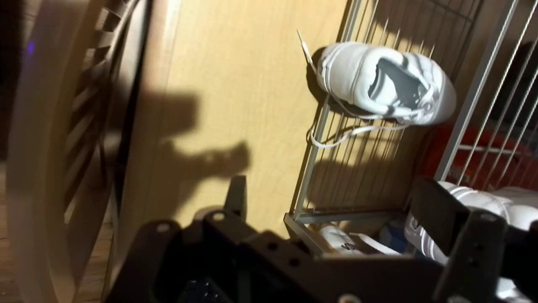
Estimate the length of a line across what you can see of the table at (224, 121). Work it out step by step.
True span ≈ 24.6 cm
Endpoints: (137, 107), (304, 135)
Span in pixels = √((304 − 137)² + (135 − 107)²) = 169 px
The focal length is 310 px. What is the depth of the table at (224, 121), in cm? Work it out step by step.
Distance from the camera = focal length × true span / span in pixels = 310 × 24.6 / 169 = 45.1 cm
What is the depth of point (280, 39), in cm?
41.8
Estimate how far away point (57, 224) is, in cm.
28.0
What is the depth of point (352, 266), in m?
0.091
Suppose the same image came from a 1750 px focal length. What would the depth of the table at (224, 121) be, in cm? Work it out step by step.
Distance from the camera = focal length × true span / span in pixels = 1750 × 24.6 / 169 = 254.7 cm
